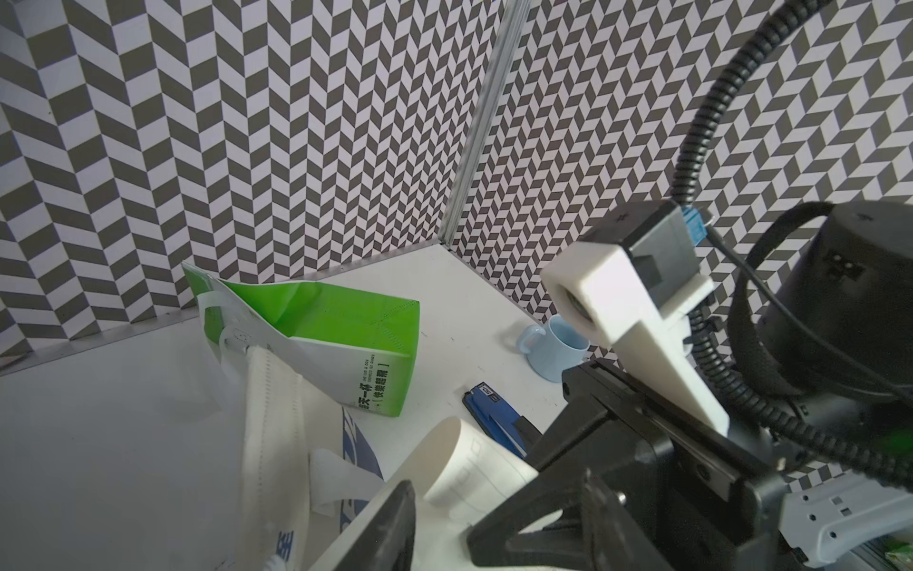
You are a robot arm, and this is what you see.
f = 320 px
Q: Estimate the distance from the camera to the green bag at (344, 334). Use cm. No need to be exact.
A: 37
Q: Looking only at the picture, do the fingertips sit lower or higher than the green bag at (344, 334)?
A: lower
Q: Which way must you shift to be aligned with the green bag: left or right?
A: left
